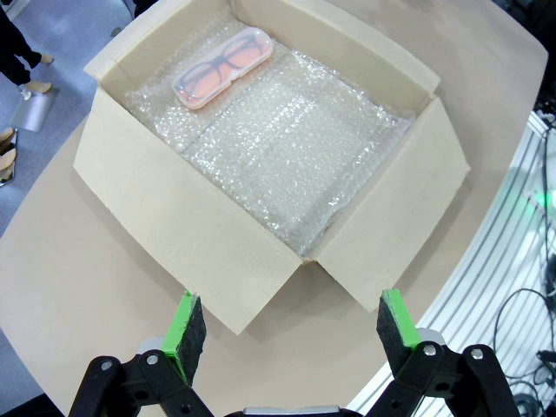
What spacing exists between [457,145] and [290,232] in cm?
24.4

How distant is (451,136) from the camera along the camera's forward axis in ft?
1.121

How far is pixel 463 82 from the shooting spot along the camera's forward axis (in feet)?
1.448

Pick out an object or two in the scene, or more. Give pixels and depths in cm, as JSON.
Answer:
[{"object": "tan tabletop", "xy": [69, 287], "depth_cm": 39.4}, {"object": "open brown cardboard box", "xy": [199, 252], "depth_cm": 33.1}]

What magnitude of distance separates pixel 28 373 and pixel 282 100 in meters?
1.925

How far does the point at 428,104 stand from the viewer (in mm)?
323

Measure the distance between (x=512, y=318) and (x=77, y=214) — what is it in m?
0.839

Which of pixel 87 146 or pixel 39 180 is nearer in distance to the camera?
pixel 87 146

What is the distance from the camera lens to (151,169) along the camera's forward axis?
335mm

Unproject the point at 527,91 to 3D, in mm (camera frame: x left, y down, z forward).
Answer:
(-487, -237, 440)

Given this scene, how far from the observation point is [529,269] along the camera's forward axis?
0.530 metres

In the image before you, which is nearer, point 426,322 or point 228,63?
point 228,63

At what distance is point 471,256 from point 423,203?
0.989ft

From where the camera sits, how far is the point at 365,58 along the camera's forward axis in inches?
14.40

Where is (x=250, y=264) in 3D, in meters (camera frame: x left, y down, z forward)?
(0.027, 0.051, 0.310)

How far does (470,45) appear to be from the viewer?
459mm

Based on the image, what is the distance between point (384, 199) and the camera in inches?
12.08

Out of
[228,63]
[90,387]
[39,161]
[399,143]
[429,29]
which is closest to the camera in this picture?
[90,387]
